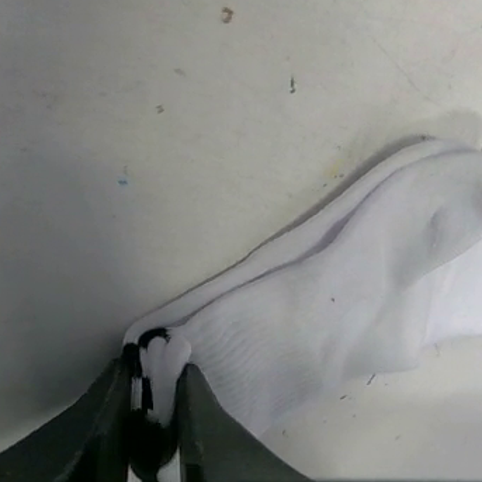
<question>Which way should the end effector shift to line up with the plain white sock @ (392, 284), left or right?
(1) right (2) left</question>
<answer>1</answer>
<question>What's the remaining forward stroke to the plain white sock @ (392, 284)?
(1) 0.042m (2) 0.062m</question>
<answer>1</answer>
